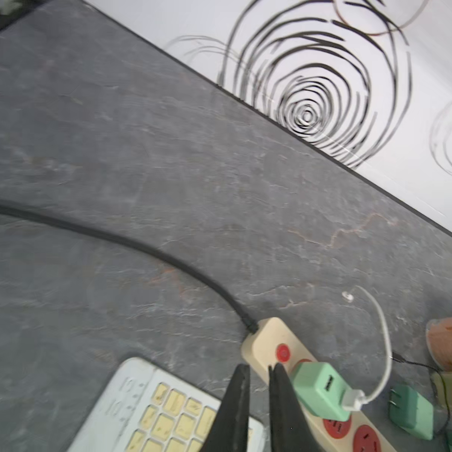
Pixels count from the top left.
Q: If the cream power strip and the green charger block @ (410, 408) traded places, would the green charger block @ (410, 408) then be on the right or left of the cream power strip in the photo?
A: left
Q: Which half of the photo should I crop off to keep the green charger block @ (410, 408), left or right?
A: left
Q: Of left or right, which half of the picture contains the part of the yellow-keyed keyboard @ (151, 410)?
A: left
